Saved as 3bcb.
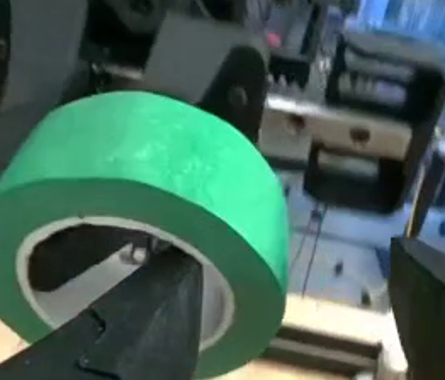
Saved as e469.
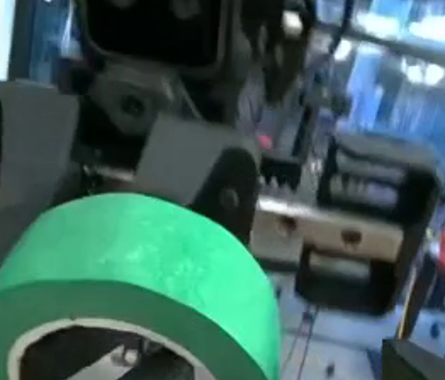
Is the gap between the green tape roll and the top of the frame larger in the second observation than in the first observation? Yes
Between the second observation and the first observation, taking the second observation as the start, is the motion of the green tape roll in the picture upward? Yes
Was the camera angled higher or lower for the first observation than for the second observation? Lower
